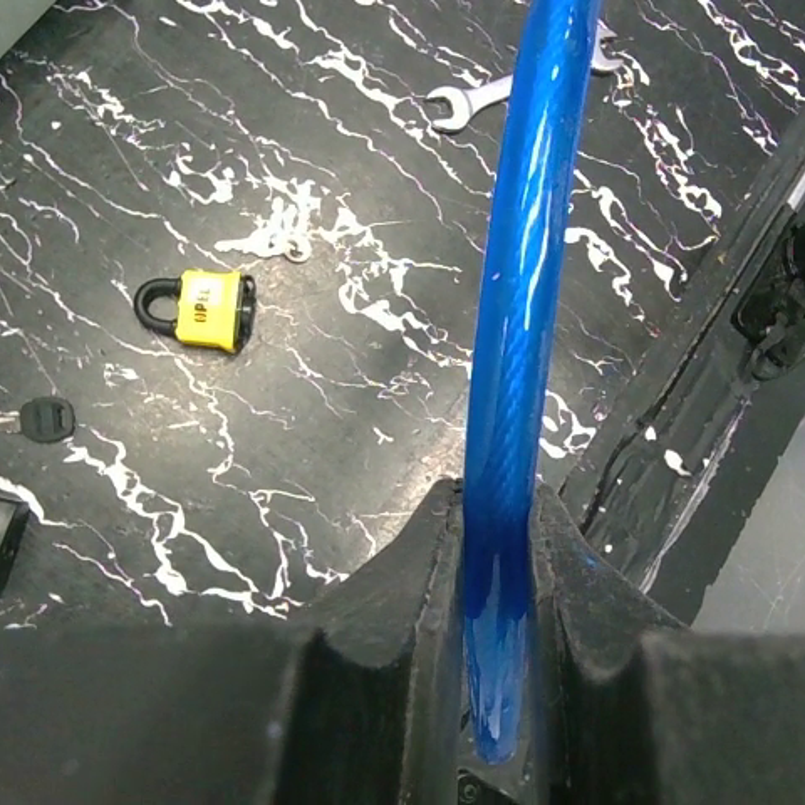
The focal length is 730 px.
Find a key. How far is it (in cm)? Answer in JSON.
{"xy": [42, 423], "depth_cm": 42.8}
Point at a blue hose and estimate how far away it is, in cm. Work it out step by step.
Position in the image: (527, 208)
Opposite edges: (473, 373), (546, 381)
Apparent size = sqrt((546 - 473)^2 + (381 - 373)^2) = 73 px
True size ≈ 1.2 cm
Depth = focal length * true size / apparent size = 730 * 1.2 / 73 = 12.0 cm
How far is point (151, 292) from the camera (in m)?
0.45
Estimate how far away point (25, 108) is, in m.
0.44
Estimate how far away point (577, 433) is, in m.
0.56
